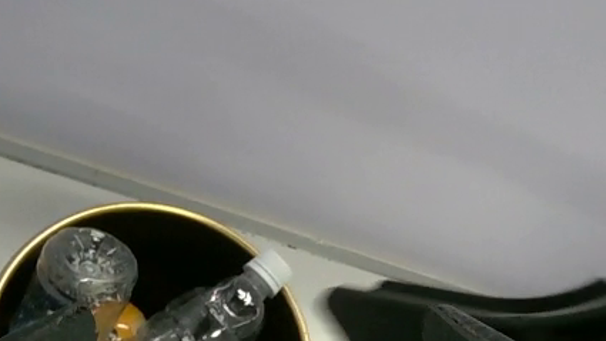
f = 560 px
### How much more forward travel do the fingers need to be level with the white cap at pixel column 270, row 267?
about 0.171 m

